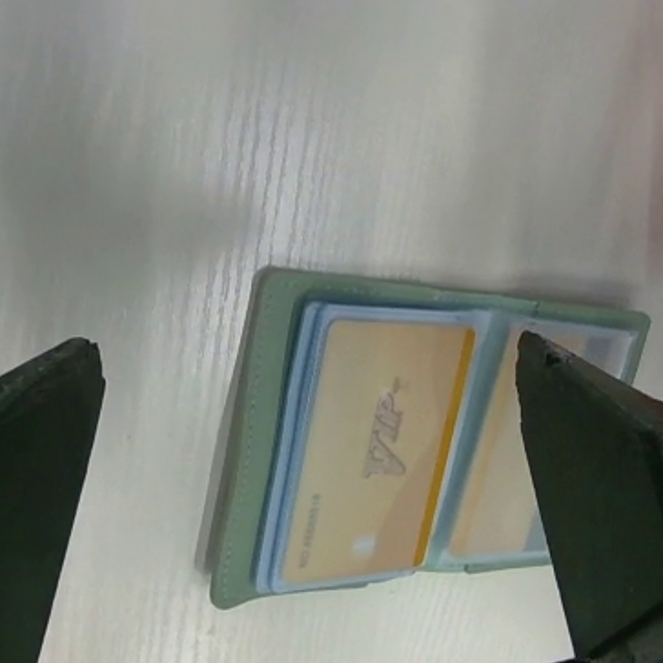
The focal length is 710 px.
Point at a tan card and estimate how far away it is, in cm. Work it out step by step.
Location: (390, 388)
Endpoints: (355, 574), (403, 322)
Apparent size = sqrt((403 - 355)^2 + (574 - 322)^2) = 257 px
True size ≈ 8.4 cm
Depth = focal length * true size / apparent size = 710 * 8.4 / 257 = 23.2 cm
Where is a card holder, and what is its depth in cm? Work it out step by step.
Location: (374, 467)
Endpoints: (411, 570), (448, 290)
Apparent size = sqrt((448 - 411)^2 + (570 - 290)^2) = 282 px
True size ≈ 9.5 cm
Depth = focal length * true size / apparent size = 710 * 9.5 / 282 = 23.9 cm
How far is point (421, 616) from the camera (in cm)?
26.2
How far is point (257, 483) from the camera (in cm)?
21.0
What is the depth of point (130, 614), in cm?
20.8
